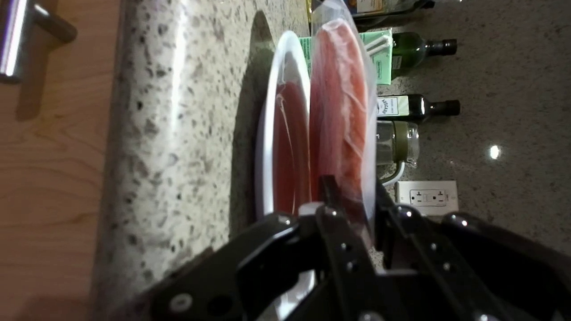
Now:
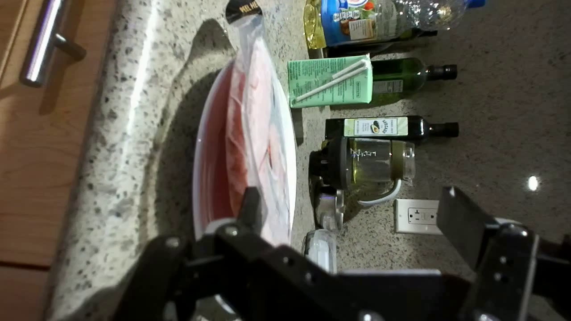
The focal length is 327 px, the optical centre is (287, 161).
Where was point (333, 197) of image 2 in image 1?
hidden
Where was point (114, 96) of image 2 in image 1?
[150, 99]
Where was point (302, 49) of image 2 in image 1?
[305, 23]
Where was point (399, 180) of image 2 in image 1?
[403, 162]
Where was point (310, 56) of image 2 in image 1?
[310, 31]
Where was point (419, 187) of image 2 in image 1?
[420, 168]
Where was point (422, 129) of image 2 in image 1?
[423, 108]
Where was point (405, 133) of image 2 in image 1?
[406, 112]
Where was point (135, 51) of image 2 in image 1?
[171, 30]
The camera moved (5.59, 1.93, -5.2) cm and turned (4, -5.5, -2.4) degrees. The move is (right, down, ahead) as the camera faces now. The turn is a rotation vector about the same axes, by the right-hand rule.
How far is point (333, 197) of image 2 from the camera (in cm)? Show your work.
Same point in image 1: hidden, so can't triangulate
Estimated depth: about 60.4 cm
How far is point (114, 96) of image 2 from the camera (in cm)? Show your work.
Same point in image 1: (150, 99)
Lens distortion: small
Corrected for the turn = (150, 99) rotated by (-4, 5.5, 2.4) degrees = (189, 119)
Shift in x = 189 - 114 = 75 px
Pixels from centre = 189 - 287 = -98 px
Depth = (focal length * move right - pixels from centre * move ahead) / shift = (327 * 5.59 - (-98) * (-5.2)) / 75 = (1827.93 - 509.6) / 75 = 1318.33 / 75 = 17.6 cm
